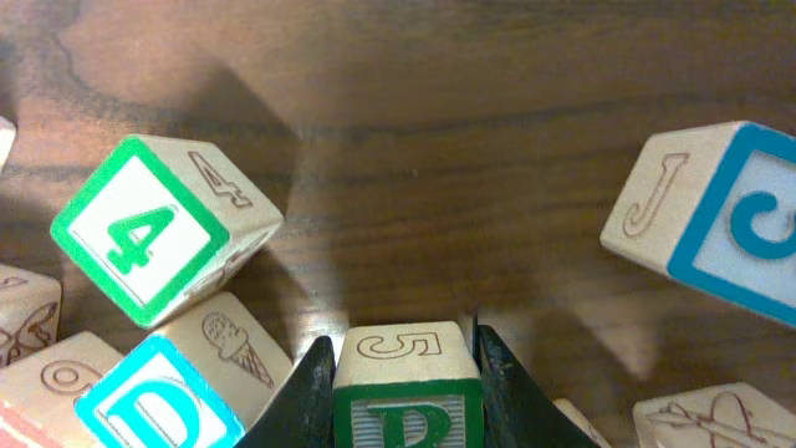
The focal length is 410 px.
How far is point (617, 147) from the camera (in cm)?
10.0
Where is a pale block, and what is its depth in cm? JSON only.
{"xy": [29, 290], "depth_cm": 11.1}
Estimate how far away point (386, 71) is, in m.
0.104
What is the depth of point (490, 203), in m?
0.105
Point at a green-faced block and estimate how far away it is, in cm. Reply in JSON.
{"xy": [407, 378], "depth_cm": 7.5}
